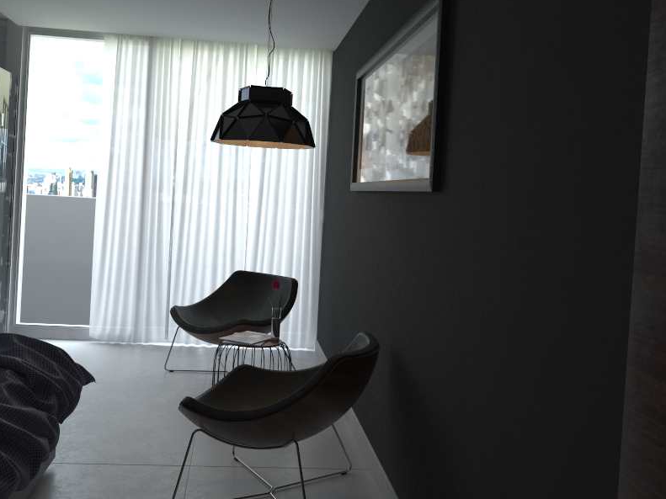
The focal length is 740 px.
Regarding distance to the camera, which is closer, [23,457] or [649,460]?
[649,460]

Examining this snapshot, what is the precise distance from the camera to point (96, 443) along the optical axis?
372 cm

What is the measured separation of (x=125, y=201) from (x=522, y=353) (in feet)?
15.3

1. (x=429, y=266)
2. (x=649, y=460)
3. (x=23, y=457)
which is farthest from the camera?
(x=429, y=266)

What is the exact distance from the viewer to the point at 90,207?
19.9 feet

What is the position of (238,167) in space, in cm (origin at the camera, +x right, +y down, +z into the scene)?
(-77, -68, 607)

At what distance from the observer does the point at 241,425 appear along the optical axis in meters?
2.87

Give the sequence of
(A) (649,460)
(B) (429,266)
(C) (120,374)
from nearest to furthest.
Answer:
(A) (649,460) → (B) (429,266) → (C) (120,374)

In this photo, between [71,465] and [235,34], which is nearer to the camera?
[71,465]

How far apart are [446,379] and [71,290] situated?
441cm

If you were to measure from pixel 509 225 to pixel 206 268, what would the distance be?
14.5 ft

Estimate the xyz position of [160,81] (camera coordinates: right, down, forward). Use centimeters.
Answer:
(-139, -136, 592)

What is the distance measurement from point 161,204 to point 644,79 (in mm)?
5040

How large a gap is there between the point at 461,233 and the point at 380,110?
5.28ft

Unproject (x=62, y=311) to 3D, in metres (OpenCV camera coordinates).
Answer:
(-2.22, 0.51, 6.09)

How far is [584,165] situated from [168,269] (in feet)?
16.0

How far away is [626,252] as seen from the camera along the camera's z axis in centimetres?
137

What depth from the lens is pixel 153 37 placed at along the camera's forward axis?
5.86m

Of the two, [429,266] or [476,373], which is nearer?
[476,373]

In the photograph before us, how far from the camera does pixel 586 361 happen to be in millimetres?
1503

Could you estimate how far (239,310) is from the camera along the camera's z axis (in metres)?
5.52

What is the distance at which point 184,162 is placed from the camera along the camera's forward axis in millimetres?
5981

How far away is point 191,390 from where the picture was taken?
4.79m
